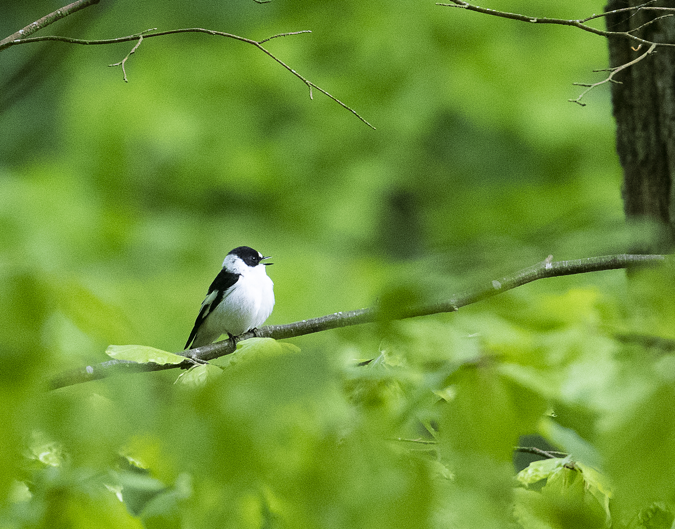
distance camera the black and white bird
91.3cm
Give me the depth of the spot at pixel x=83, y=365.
38.1cm
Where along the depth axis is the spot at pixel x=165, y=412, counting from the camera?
38.4cm
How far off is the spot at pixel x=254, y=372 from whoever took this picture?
37.9cm
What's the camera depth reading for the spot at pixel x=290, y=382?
37.5cm
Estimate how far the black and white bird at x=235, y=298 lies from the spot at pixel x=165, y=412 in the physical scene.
53.0cm
